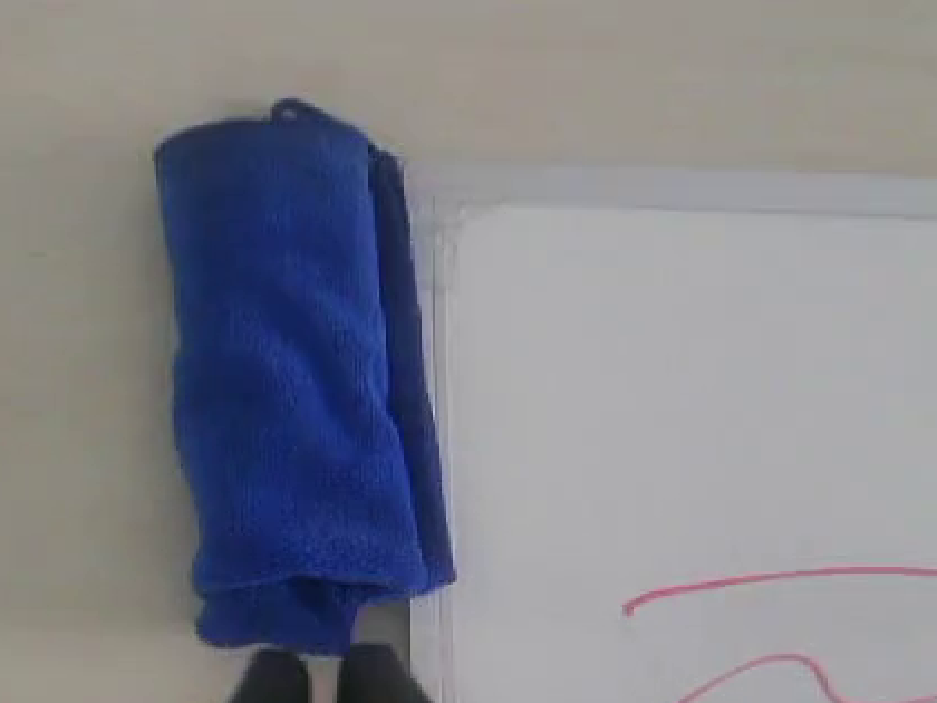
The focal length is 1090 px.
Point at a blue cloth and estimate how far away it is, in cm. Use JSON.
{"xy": [291, 378], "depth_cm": 31.0}
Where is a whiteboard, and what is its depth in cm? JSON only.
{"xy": [732, 402], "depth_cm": 35.9}
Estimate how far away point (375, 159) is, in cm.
34.4
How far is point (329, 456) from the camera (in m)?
0.307
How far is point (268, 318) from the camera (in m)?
0.312
